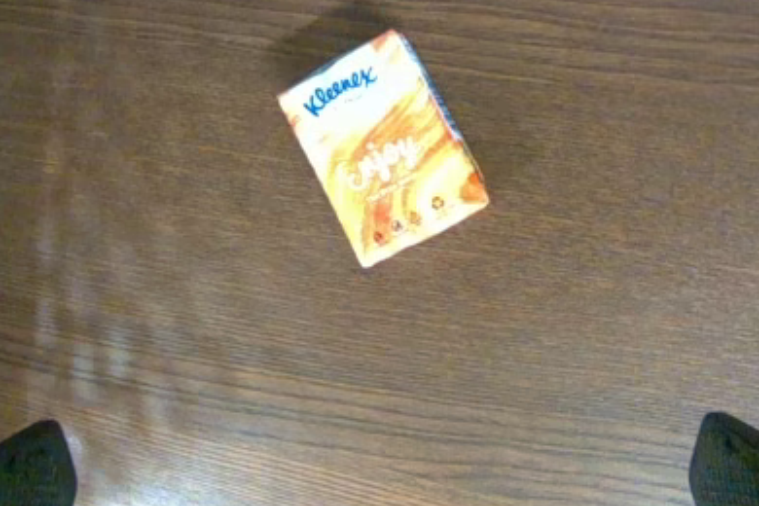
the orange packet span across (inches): 2
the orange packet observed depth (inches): 9
